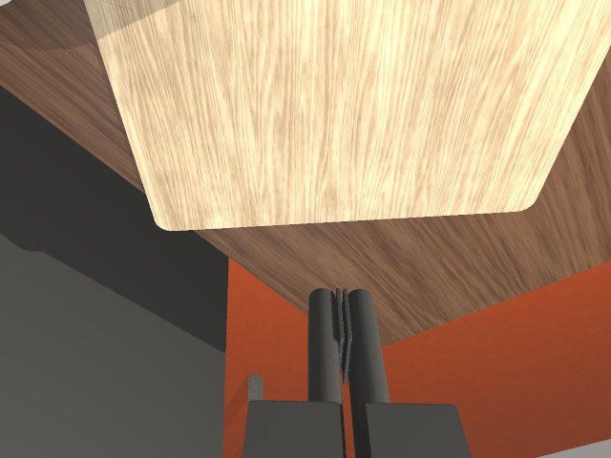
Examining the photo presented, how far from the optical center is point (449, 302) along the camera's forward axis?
606mm

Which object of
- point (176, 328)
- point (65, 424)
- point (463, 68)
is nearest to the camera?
point (463, 68)

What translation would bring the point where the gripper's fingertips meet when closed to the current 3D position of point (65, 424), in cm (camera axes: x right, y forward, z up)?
(-27.9, 43.3, -20.0)

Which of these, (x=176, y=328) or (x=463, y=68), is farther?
(x=176, y=328)

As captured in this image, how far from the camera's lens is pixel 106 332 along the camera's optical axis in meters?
0.659

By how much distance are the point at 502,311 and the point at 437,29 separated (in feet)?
7.055

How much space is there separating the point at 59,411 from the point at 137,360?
139 millimetres

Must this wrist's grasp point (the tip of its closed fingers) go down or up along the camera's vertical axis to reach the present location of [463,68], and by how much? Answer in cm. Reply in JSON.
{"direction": "up", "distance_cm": 14.0}

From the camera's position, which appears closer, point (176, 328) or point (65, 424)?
point (65, 424)

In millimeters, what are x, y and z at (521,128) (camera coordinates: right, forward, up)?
(180, 414, 84)

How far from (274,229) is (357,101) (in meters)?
0.159

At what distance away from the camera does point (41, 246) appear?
0.631m

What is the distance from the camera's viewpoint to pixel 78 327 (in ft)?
2.052

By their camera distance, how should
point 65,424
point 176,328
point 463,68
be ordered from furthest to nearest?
point 176,328
point 65,424
point 463,68

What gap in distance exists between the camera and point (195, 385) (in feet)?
2.491

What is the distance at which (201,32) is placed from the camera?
0.332 metres

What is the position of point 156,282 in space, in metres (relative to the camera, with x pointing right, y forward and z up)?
(-0.238, 0.785, -0.086)

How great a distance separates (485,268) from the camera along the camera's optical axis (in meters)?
0.560

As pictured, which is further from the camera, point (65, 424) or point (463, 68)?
point (65, 424)

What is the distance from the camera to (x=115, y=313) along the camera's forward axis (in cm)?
68.8

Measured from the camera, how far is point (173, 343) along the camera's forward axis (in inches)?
29.89

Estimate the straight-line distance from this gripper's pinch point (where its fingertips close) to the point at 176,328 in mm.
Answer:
704

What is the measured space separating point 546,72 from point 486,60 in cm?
5.1

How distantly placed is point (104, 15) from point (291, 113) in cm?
14.4

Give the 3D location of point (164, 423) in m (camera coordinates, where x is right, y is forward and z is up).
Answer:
(-0.194, 0.677, -0.267)

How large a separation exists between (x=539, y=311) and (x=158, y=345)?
204.6cm
